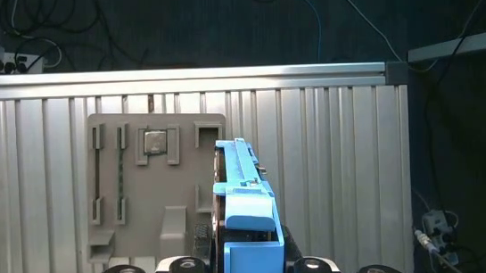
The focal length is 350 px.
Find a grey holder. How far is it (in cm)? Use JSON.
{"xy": [160, 187], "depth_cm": 53.5}
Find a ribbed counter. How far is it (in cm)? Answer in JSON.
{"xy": [26, 179], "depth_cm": 52.9}
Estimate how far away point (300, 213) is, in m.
0.562
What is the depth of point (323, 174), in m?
0.566
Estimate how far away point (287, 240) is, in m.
0.124
